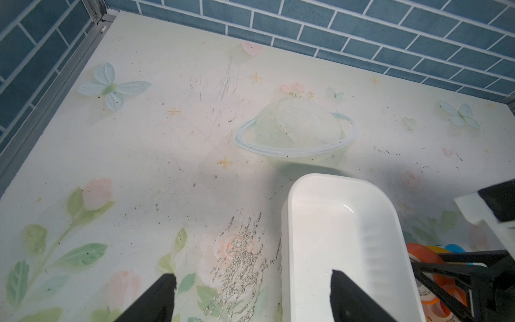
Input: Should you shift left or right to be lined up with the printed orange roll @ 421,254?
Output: Should be right.
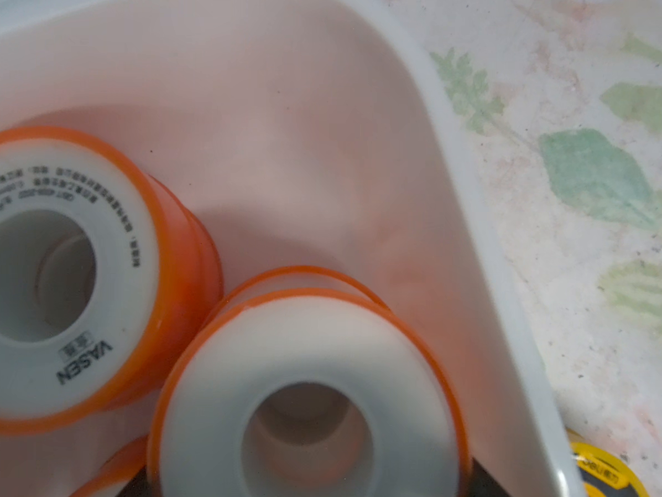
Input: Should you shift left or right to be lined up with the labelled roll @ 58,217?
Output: Should be left.
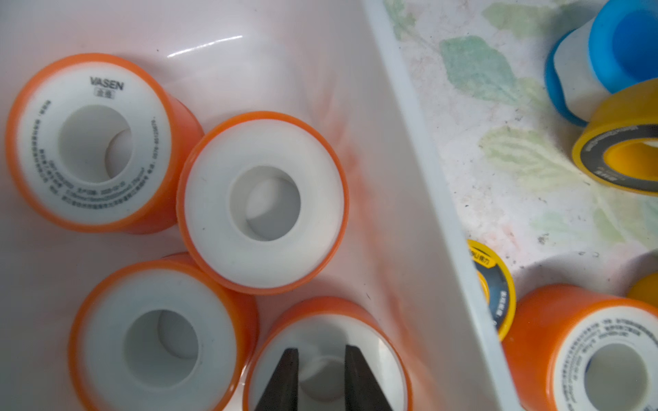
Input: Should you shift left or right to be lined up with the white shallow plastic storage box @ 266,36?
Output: Should be left.
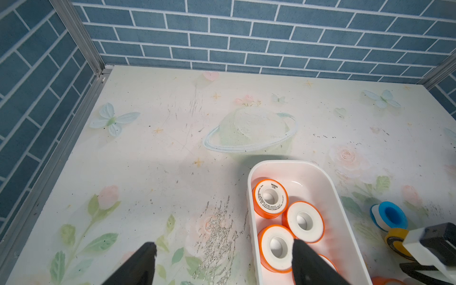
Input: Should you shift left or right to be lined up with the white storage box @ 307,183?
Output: Should be right.
